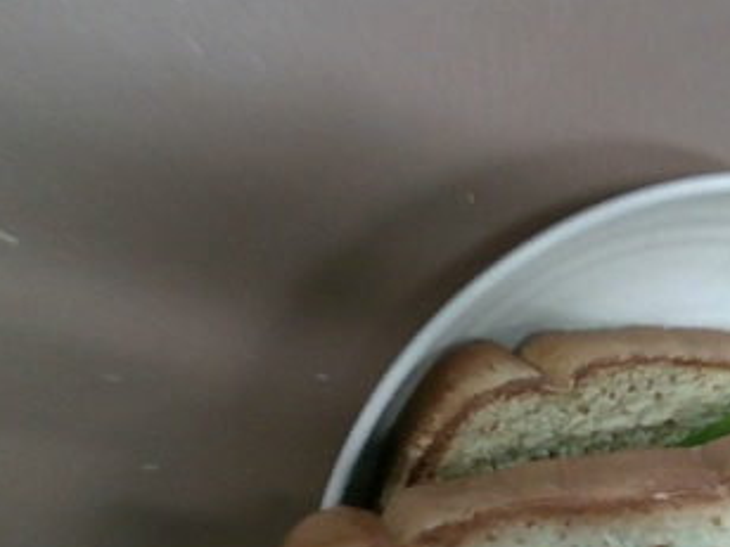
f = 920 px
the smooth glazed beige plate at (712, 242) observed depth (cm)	21.9
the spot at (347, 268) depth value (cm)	21.8
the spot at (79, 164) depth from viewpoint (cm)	20.4
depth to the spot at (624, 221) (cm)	21.1
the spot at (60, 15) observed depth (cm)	19.5
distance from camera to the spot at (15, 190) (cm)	20.4
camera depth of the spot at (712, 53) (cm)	21.5
